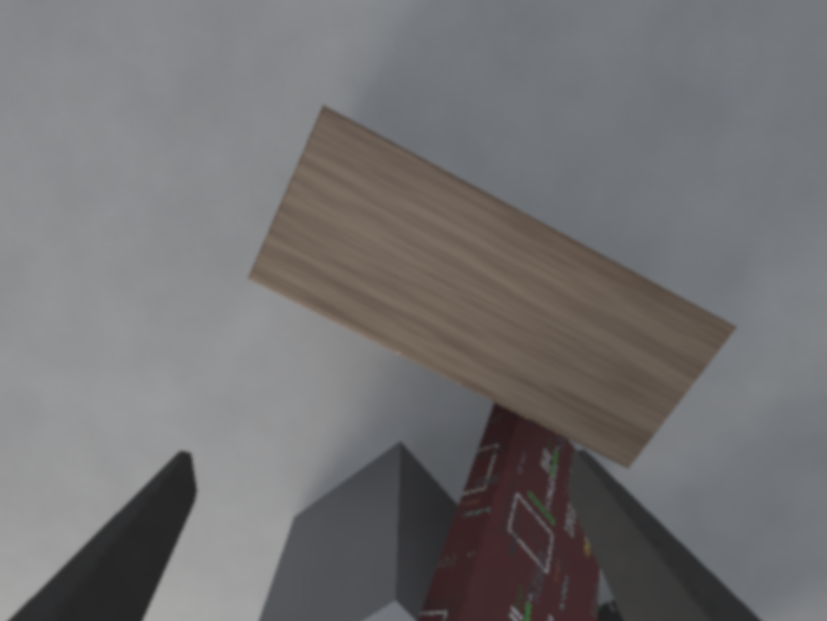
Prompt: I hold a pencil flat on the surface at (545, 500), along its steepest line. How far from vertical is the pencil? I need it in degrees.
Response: 27

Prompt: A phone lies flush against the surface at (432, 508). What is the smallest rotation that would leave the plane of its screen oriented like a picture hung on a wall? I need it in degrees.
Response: 0

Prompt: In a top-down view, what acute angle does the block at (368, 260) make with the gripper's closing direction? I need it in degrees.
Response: 27

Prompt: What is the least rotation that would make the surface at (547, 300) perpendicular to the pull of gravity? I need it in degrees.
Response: 0

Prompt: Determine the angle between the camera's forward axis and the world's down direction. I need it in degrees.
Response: 15

